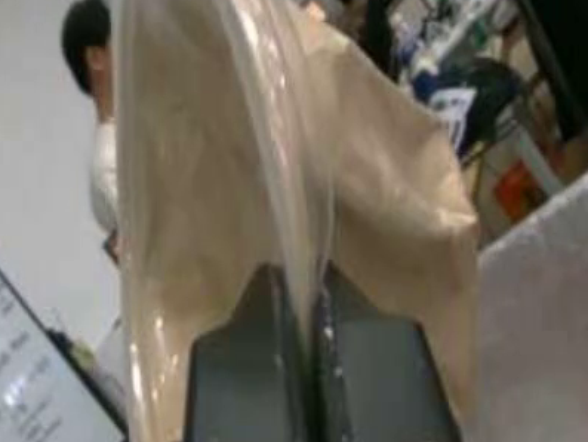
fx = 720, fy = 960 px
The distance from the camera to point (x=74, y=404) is 114.7 inches.
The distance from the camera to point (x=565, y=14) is 42.7 inches.
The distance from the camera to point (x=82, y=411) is 115.4 inches.
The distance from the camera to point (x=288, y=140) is 5.3 inches.
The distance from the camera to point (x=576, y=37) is 42.6 inches.
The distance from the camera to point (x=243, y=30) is 5.4 inches.
